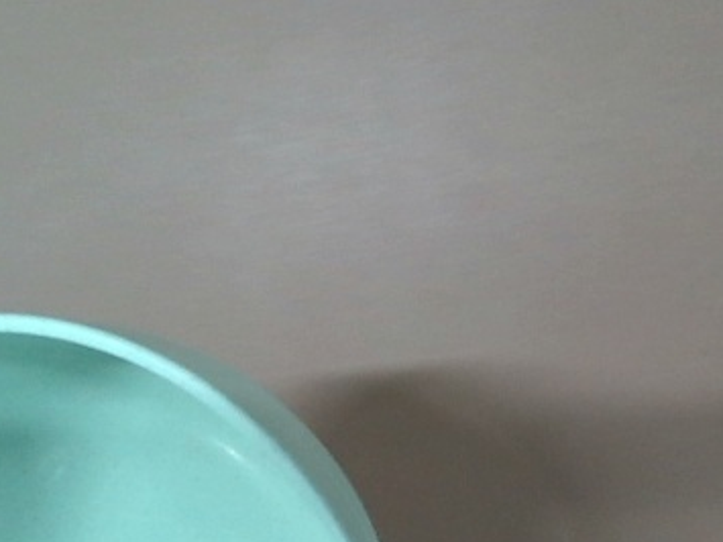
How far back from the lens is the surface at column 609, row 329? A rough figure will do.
Approx. 232 mm

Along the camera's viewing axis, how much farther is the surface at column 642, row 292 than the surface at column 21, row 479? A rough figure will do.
Approx. 30 mm

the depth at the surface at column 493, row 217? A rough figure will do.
Approx. 244 mm

